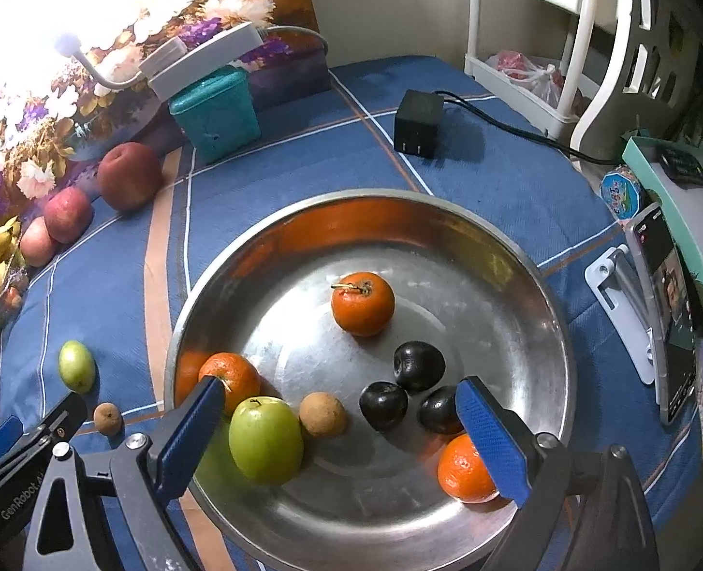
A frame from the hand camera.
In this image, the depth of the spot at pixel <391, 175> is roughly 9.4 inches.
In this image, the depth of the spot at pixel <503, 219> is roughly 8.3 inches.
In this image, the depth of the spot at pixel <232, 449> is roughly 4.9 inches.
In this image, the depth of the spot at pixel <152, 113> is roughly 10.1 inches.
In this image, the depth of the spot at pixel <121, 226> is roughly 9.8 inches.
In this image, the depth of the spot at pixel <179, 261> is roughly 8.4 inches.
